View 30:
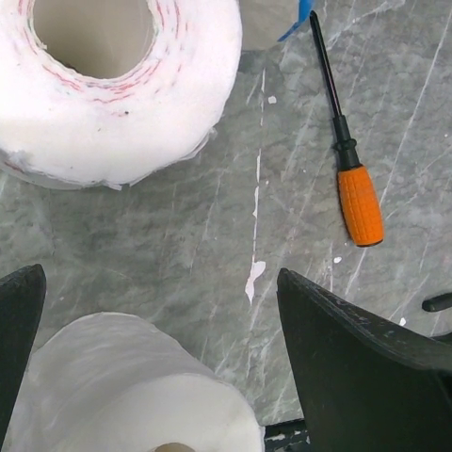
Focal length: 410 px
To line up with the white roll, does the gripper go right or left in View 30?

left

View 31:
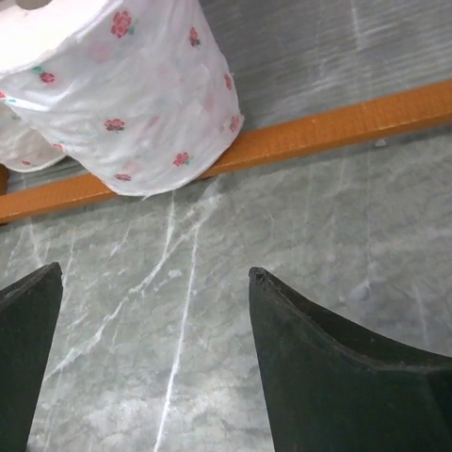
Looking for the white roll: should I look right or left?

left

